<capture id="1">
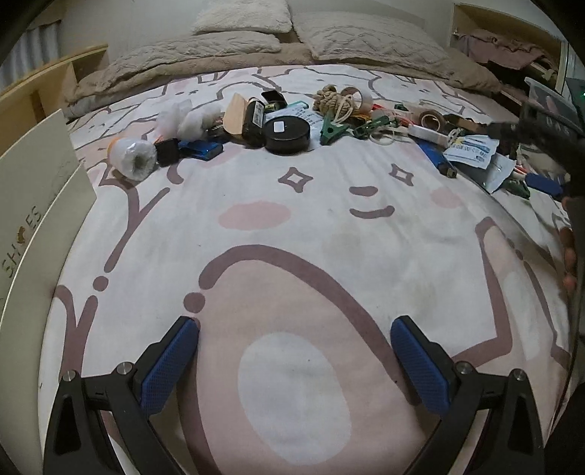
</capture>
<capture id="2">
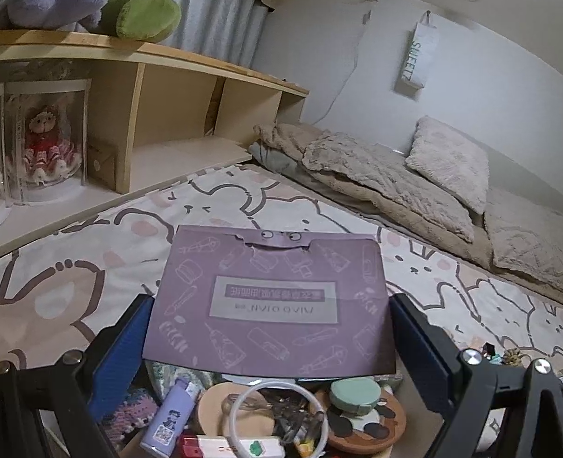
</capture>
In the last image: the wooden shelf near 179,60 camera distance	44.7 centimetres
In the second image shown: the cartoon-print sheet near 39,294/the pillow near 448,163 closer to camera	the cartoon-print sheet
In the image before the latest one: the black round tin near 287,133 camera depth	20.7 centimetres
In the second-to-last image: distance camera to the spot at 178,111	19.9 centimetres
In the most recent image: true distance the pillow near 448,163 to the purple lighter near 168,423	112.4 centimetres
